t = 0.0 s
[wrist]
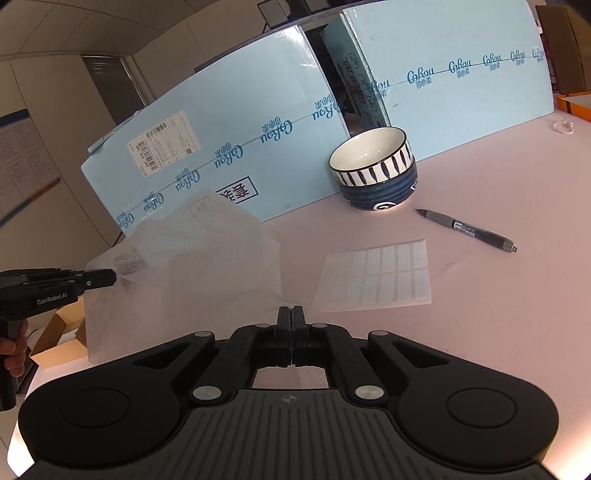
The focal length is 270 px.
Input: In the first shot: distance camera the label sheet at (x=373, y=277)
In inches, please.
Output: 10.6 inches.
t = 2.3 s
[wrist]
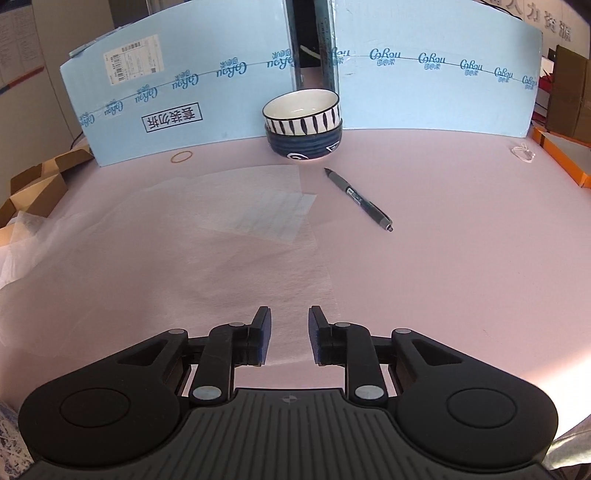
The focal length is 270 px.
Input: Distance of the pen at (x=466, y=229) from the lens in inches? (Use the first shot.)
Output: 9.7 inches.
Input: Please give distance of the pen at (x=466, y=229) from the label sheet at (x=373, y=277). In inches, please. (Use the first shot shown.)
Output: 4.5 inches.
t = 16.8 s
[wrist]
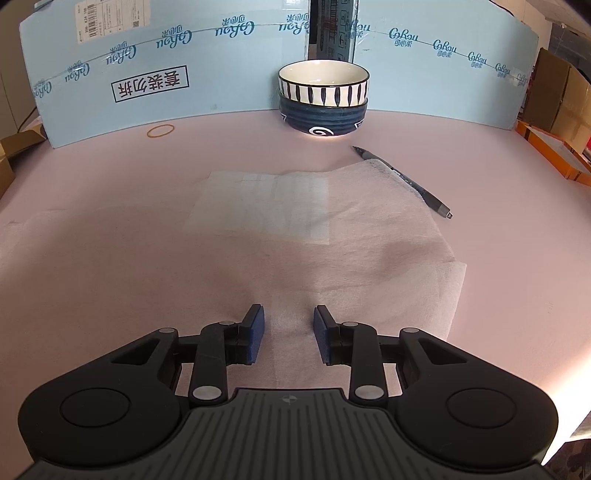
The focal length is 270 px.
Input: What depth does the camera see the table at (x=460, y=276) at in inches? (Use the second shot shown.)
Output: 8.8 inches.
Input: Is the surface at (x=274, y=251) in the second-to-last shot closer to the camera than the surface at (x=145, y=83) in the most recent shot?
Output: Yes.
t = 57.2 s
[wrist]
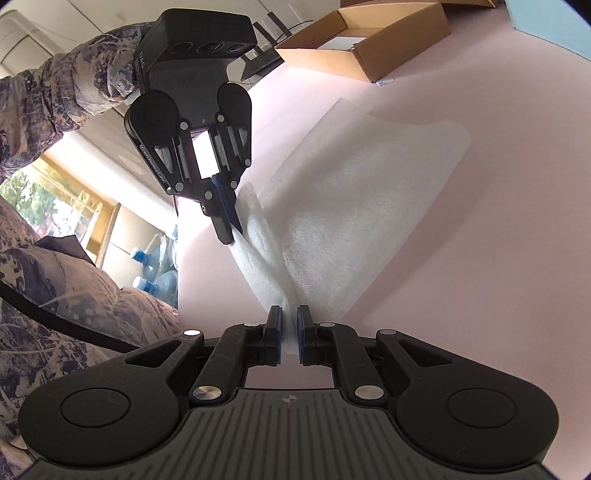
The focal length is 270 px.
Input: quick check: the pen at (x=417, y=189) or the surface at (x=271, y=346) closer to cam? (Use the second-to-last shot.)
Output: The surface at (x=271, y=346).
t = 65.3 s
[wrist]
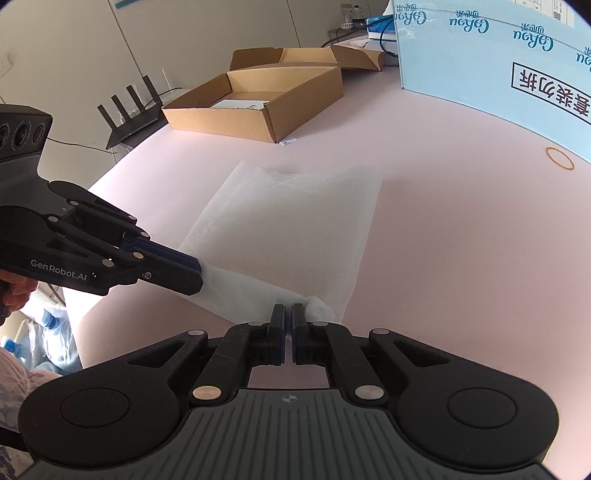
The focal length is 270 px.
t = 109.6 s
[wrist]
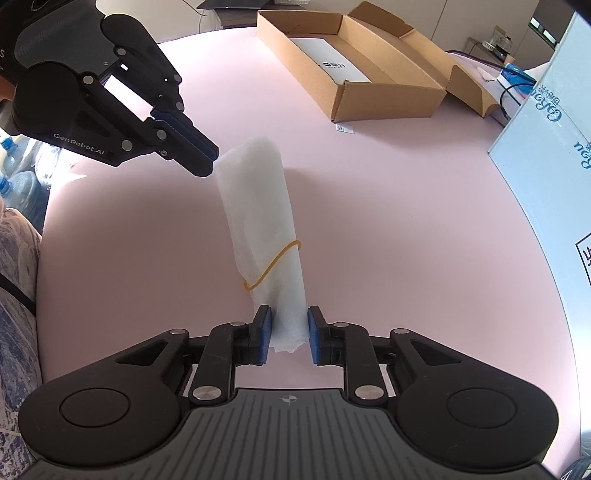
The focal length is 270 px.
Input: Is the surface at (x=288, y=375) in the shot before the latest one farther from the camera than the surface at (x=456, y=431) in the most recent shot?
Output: Yes.
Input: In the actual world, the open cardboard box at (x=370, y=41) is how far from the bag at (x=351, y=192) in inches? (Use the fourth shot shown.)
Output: 7.7 inches.
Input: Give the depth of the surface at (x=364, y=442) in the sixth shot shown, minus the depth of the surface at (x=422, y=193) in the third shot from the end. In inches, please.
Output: -5.2 inches.
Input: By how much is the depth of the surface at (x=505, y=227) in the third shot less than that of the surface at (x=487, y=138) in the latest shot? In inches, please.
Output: 3.4 inches.
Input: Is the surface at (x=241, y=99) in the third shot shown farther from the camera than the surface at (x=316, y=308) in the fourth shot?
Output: Yes.
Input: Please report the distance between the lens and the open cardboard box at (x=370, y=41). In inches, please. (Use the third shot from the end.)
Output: 9.3 inches.
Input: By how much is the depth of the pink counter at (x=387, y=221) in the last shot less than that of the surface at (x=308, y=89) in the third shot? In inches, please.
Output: 1.7 inches.
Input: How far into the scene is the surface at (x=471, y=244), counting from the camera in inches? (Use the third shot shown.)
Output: 8.4 inches.
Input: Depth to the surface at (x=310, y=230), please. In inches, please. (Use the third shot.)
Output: 8.6 inches.
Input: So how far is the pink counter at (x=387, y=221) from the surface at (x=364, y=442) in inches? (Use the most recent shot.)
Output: 8.0 inches.
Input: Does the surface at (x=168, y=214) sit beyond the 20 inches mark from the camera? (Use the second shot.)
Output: No.
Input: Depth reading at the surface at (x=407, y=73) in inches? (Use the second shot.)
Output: 14.4 inches.
